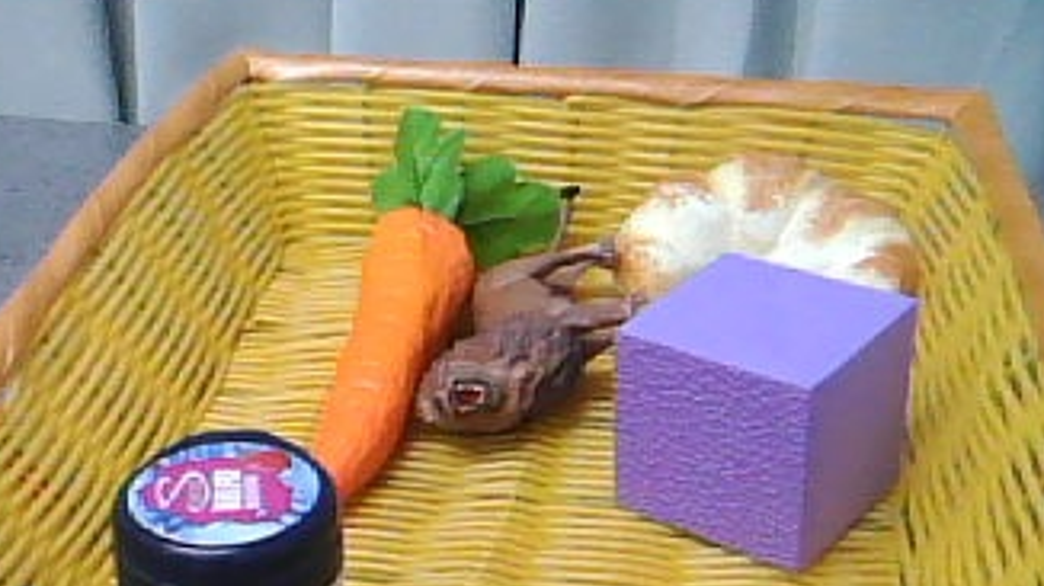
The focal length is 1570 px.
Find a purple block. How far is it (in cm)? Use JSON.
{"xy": [763, 373], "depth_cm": 41.0}
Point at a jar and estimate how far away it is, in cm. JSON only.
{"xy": [228, 517], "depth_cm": 31.9}
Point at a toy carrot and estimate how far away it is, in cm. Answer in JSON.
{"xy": [456, 219], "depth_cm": 56.3}
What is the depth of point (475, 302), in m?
0.526
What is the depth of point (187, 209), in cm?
54.8
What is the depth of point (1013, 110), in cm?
69.5
